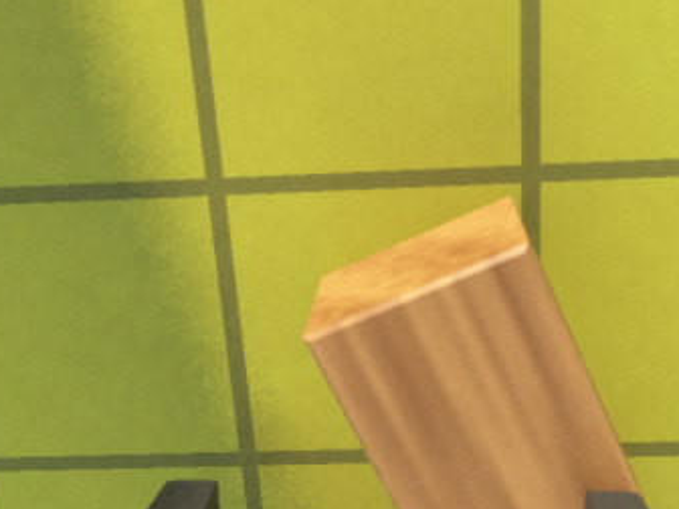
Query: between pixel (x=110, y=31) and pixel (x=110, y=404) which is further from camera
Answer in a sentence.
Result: Pixel (x=110, y=404), it's more distant.
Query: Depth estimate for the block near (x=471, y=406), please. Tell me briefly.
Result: 11 centimeters or so.
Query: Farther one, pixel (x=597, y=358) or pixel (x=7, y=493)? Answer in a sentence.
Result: Pixel (x=7, y=493) lies farther out.
